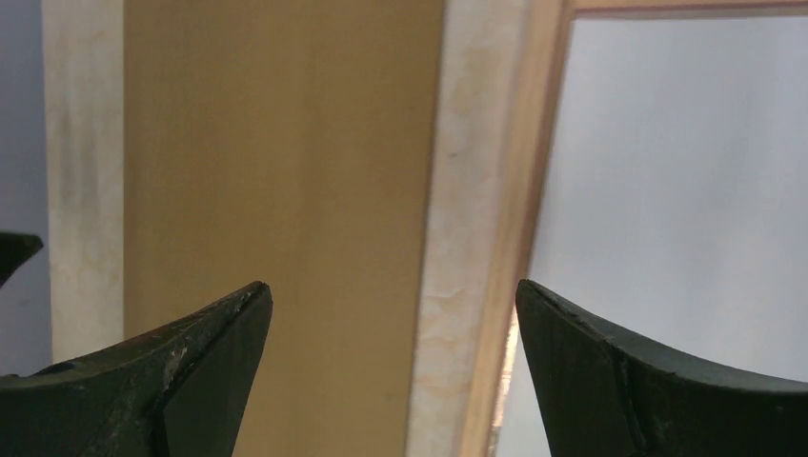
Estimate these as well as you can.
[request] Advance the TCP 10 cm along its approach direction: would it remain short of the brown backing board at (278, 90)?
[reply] Yes
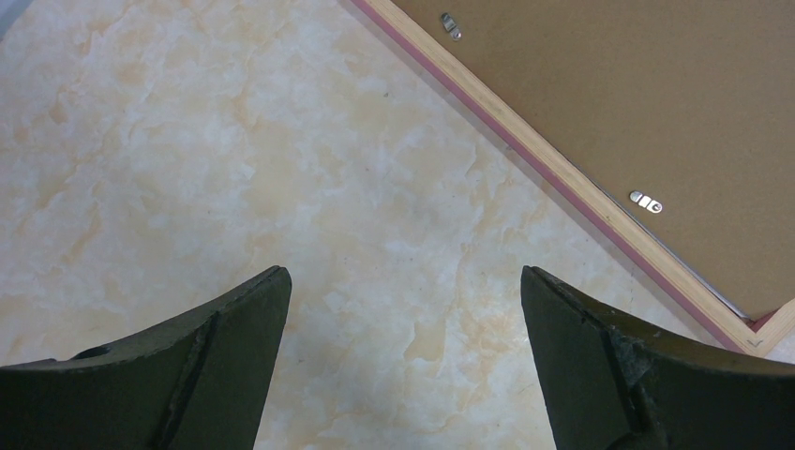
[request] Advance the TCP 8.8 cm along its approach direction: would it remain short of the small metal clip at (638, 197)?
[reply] Yes
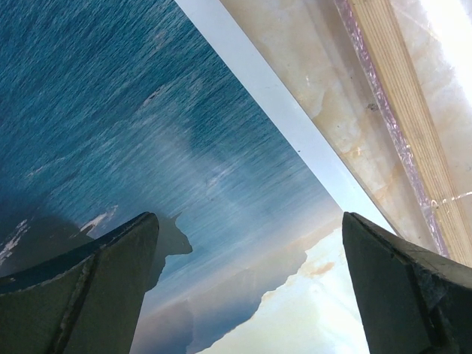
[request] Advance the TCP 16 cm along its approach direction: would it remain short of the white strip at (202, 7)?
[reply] No
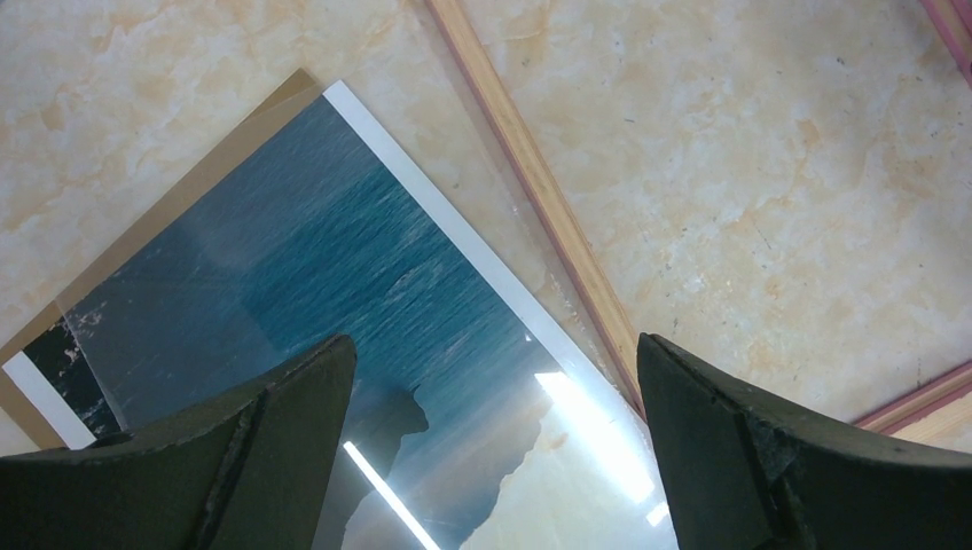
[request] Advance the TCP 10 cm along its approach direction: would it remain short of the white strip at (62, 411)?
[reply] No
